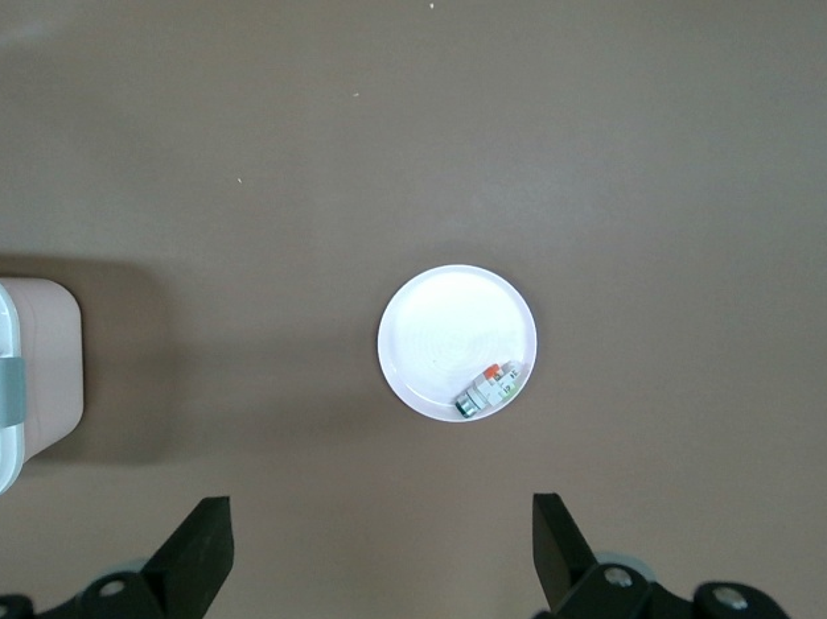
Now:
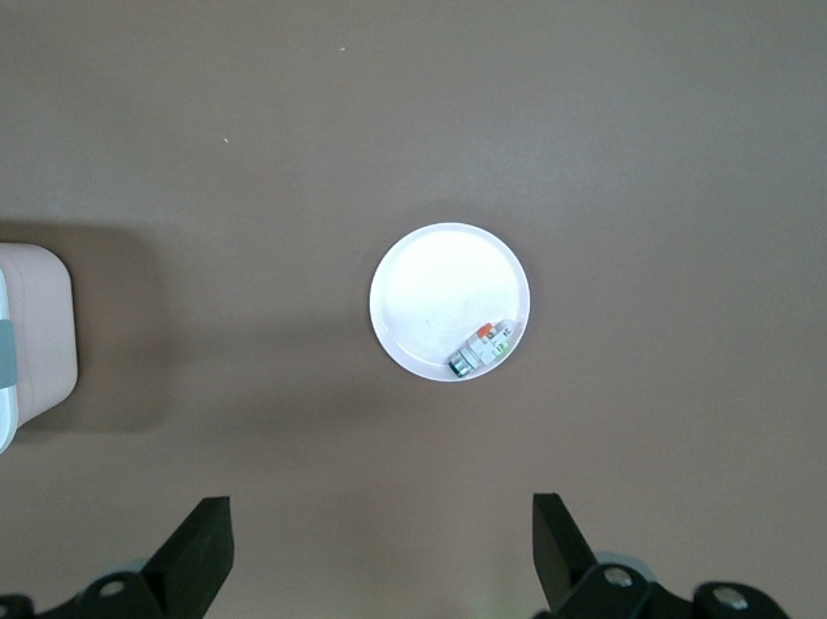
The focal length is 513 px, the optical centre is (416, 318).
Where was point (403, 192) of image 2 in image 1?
[413, 233]
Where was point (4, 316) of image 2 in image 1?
[16, 353]
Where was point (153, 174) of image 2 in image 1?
[167, 212]
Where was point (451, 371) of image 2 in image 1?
[457, 411]
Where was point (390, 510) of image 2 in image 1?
[393, 549]
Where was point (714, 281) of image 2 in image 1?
[719, 325]
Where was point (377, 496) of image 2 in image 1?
[380, 536]
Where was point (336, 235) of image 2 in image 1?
[345, 274]
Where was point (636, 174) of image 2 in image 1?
[642, 220]
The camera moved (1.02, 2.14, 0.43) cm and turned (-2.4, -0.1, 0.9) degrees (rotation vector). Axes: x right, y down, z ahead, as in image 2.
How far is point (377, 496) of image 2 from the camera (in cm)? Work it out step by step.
In image 1: (380, 536)
Lens distortion: small
Without the rotation = (380, 536) rotated by (2.4, 0.1, -0.9) degrees = (385, 512)
Disparity in y = 512 - 496 = 16 px
Pixels from centre = 512 - 318 = 194 px
Depth = (focal length * move down - pixels from centre * move ahead) / disparity = (513 * 2.14 - 194 * 0.43) / 16 = (1097.82 - 83.42) / 16 = 1014.4 / 16 = 63.4 cm
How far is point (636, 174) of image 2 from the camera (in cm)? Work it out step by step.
In image 1: (642, 220)
Lens distortion: small
Without the rotation = (642, 220) rotated by (2.4, 0.1, -0.9) degrees = (643, 194)
Disparity in y = 194 - 174 = 20 px
Pixels from centre = 194 - 318 = -124 px
Depth = (focal length * move down - pixels from centre * move ahead) / disparity = (513 * 2.14 - (-124) * 0.43) / 20 = (1097.82 - (-53.32)) / 20 = 1151.14 / 20 = 57.6 cm
